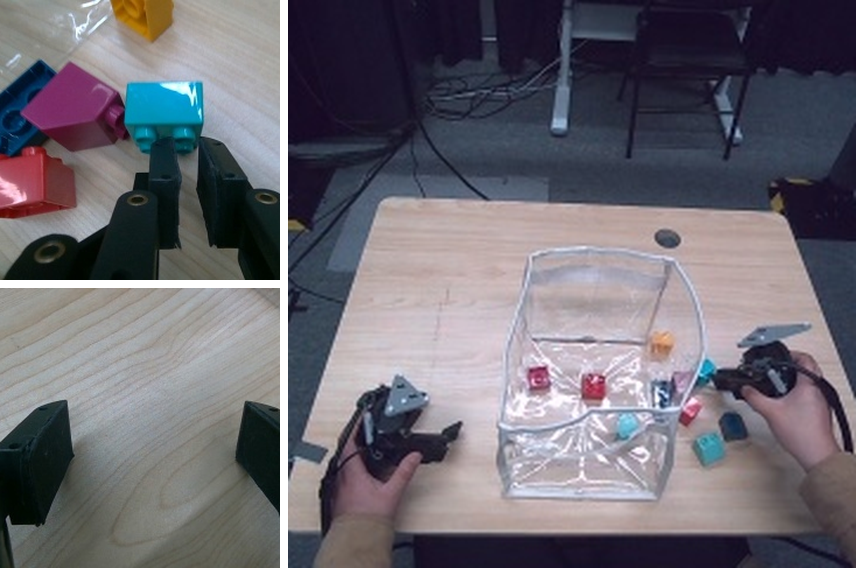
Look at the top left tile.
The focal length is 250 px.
Input: Does the magenta brick near (74, 114) fit in 60 millimetres of space side to side? (Y/N)
Output: Y
Input: Tell me how far into the scene the teal brick near (165, 110) sits, measured from the camera.
Output: The camera is separated from the teal brick near (165, 110) by 104 millimetres.
